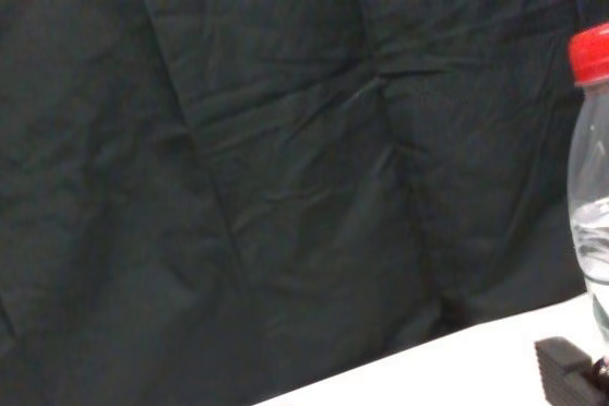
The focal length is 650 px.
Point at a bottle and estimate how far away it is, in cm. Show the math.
Location: (588, 164)
Endpoints: (588, 30), (588, 289)
Apparent span = 289 - 30 = 259 px
True span: about 11.0 cm
Depth = focal length * true span / apparent span = 650 * 11.0 / 259 = 27.6 cm
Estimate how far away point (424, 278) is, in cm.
63.9
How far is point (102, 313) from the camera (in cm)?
57.9
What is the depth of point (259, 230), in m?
0.581
